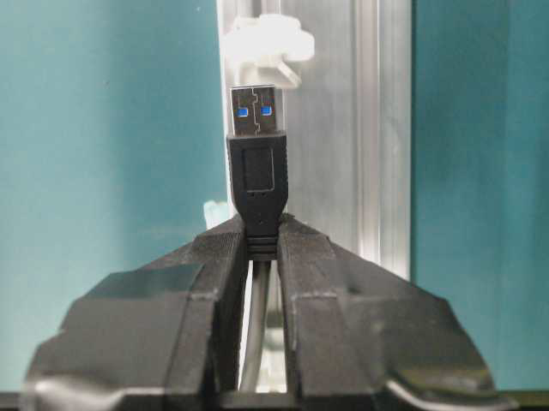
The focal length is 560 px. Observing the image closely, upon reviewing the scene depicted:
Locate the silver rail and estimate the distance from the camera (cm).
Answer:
[344,128], 18.0 cm

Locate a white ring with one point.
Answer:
(266, 38)

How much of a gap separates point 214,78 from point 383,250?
0.278ft

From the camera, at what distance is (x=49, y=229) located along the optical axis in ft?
0.685

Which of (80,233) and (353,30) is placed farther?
(80,233)

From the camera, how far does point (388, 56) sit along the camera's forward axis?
17.6 cm

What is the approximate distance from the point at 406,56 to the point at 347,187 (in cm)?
4.5

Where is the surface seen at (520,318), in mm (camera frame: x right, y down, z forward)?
(99, 42, 221)

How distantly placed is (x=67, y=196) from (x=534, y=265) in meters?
0.180

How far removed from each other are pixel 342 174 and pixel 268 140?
0.136 ft

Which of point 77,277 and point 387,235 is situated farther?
point 77,277

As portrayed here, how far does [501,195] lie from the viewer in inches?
8.28

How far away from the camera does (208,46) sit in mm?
197

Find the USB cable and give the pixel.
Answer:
[256, 168]

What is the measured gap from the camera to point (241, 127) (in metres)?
0.153

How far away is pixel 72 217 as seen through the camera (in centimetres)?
20.8

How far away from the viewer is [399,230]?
186 mm

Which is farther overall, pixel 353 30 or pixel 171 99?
pixel 171 99

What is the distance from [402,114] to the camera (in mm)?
178

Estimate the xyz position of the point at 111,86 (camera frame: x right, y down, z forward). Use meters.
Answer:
(-0.057, -0.046, 0.199)
